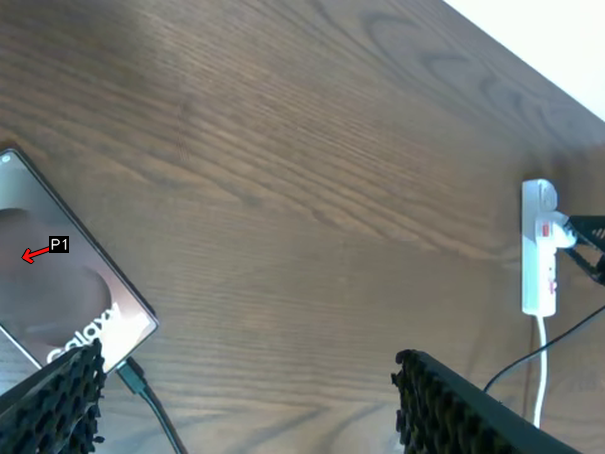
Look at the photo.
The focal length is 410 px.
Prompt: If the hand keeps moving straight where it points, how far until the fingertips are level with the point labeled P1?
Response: 164 mm more.

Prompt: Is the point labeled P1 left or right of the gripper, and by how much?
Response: About 157 mm left, I think.

